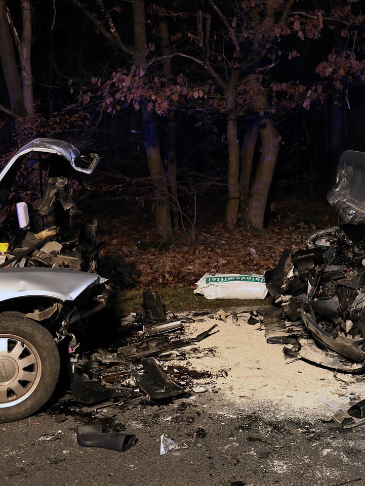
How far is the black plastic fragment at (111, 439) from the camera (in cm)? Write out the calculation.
Edge pixels: (76, 433), (136, 441)
Real size ~ 38.8 cm
Apparent size = sqrt((136 - 76)**2 + (441 - 433)**2) = 61 px
Focal length ~ 670 px
Depth = focal length * real size / apparent size = 670 * 38.8 / 61 = 426.2 cm
